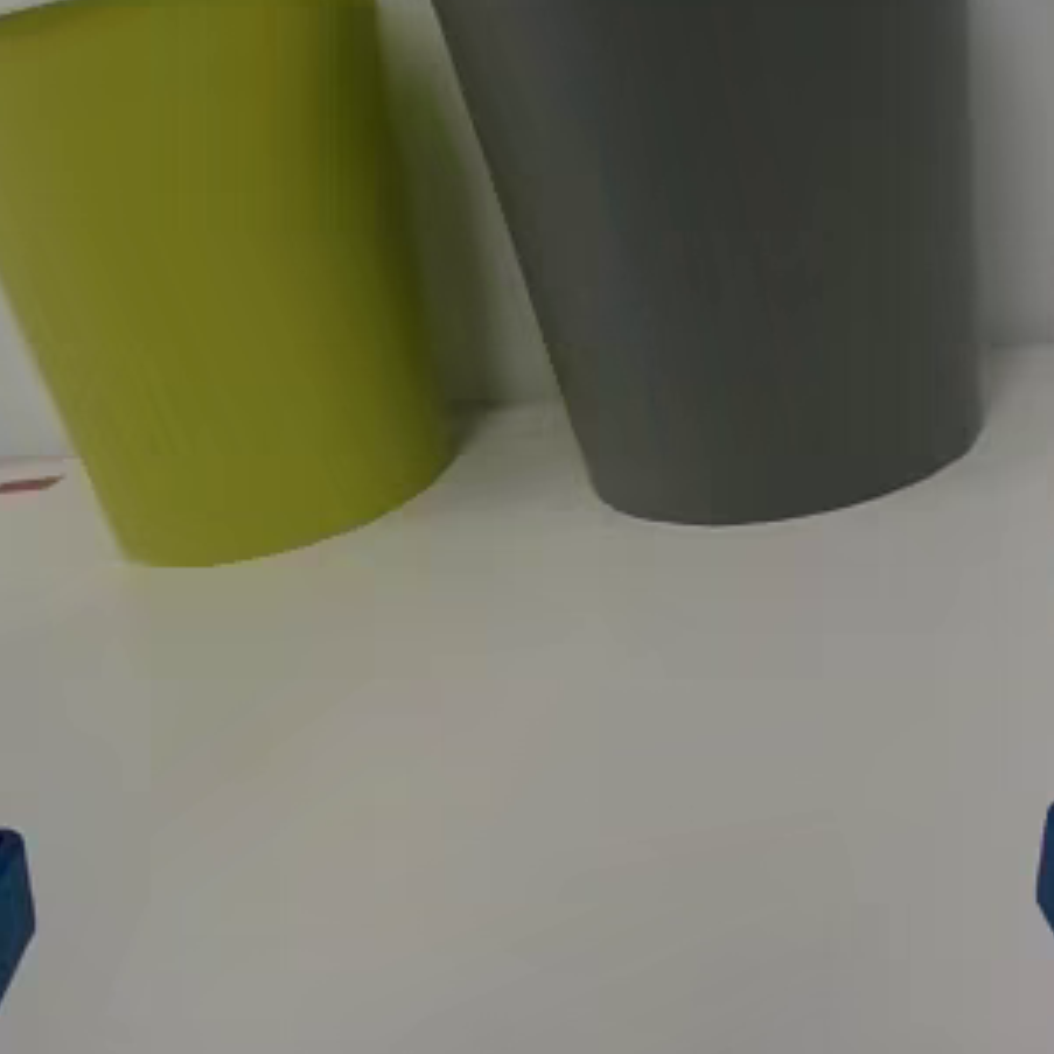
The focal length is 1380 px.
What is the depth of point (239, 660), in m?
0.48
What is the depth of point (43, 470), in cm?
77.8
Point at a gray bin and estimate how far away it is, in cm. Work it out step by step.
Location: (726, 141)
Opposite edges: (509, 222), (967, 121)
Apparent size = √((967 − 509)² + (222 − 121)²) = 469 px
Actual size ≈ 16.2 cm
Distance from the camera = focal length × actual size / apparent size = 1380 × 16.2 / 469 = 47.7 cm
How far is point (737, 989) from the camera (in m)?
0.28
